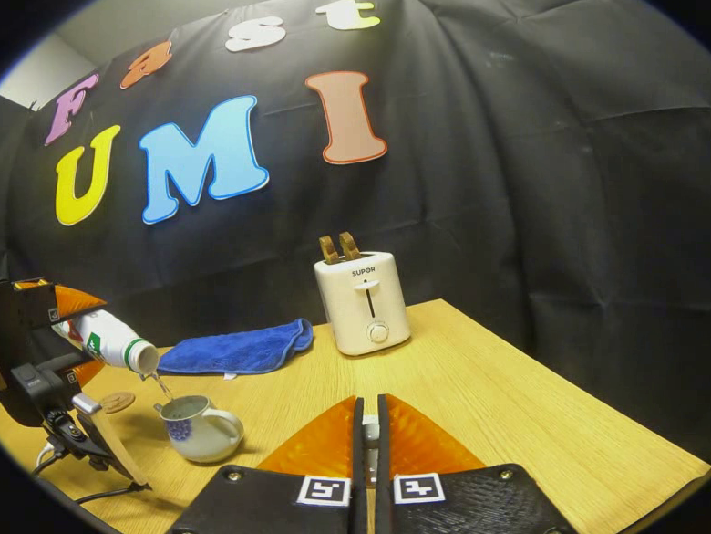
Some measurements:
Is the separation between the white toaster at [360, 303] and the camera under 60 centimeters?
yep
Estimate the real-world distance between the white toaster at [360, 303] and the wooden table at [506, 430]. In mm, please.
My estimate is 293 millimeters.
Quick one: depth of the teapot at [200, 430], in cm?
Its depth is about 19.6 centimeters.
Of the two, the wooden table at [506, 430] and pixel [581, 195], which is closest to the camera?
the wooden table at [506, 430]
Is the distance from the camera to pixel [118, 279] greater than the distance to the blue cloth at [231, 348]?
yep
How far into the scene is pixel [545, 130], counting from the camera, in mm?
Looks like 435 millimeters.
